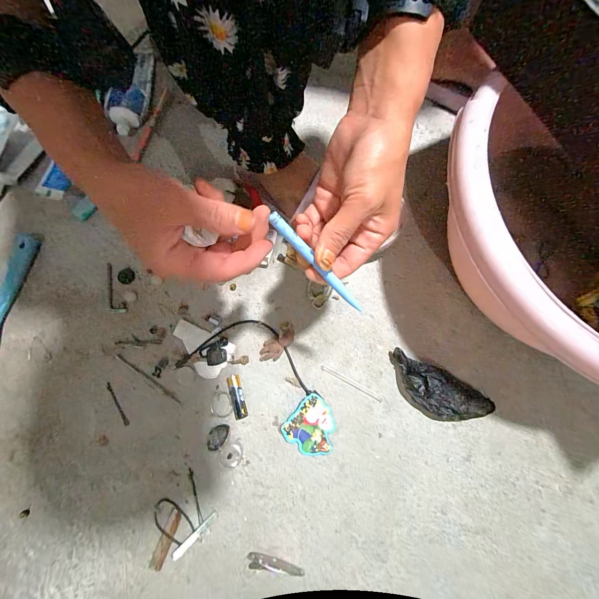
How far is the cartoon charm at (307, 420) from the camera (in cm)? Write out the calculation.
Endpoints: (321, 397), (285, 441)
Actual size ≈ 6.6 cm
Size in the image = sqrt((321 - 285)^2 + (441 - 397)^2) = 57 px
Focal length ≈ 300 px
Depth = focal length * actual size / size in the image = 300 * 6.6 / 57 = 34.7 cm
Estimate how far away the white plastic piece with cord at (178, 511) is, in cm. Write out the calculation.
Endpoints: (190, 468), (173, 560)
Actual size ≈ 10.3 cm
Size in the image = sqrt((190 - 173)^2 + (560 - 468)^2) = 94 px
Depth = focal length * actual size / size in the image = 300 * 10.3 / 94 = 32.9 cm
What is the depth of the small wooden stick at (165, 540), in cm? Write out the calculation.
Endpoints: (178, 511), (153, 570)
Actual size ≈ 6.8 cm
Size in the image = sqrt((178 - 153)^2 + (570 - 511)^2) = 64 px
Depth = focal length * actual size / size in the image = 300 * 6.8 / 64 = 31.9 cm
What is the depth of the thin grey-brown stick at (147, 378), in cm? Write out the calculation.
Endpoints: (116, 353), (181, 404)
Actual size ≈ 10.0 cm
Size in the image = sqrt((181 - 116)^2 + (404 - 353)^2) = 83 px
Depth = focal length * actual size / size in the image = 300 * 10.0 / 83 = 36.1 cm
